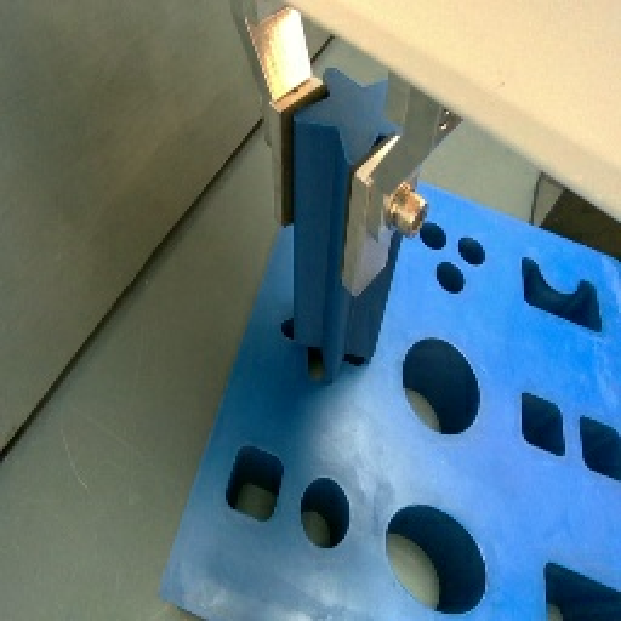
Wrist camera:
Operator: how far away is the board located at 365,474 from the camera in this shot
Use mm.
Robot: Around 179 mm
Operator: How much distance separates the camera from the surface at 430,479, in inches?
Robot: Around 7.1 in
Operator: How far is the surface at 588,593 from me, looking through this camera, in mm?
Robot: Around 180 mm
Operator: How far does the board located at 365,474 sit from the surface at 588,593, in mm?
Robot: Around 115 mm
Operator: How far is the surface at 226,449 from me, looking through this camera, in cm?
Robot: Around 17.6 cm
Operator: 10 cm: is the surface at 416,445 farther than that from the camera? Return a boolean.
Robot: True
